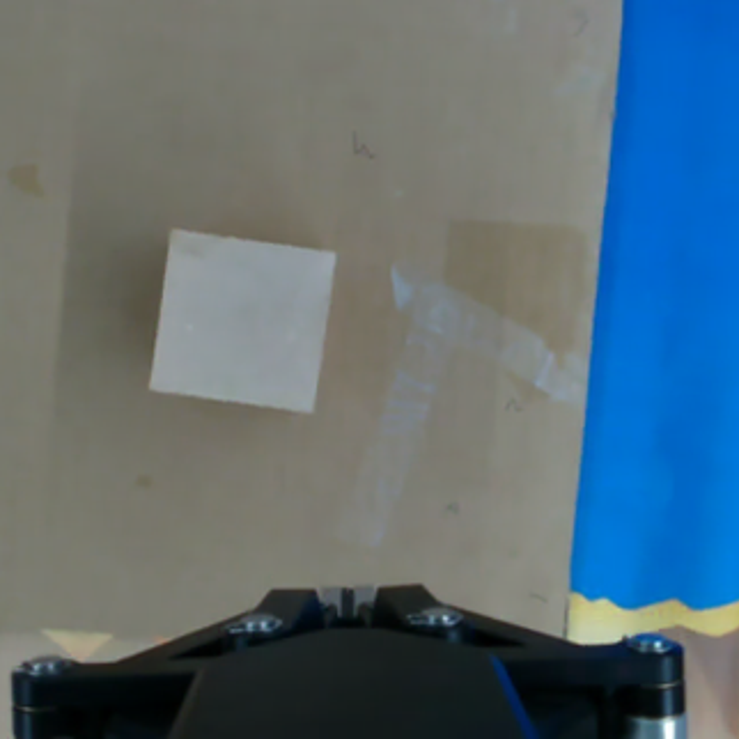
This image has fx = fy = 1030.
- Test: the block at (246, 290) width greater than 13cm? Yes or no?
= No.
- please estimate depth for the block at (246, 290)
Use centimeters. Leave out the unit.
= 36.8
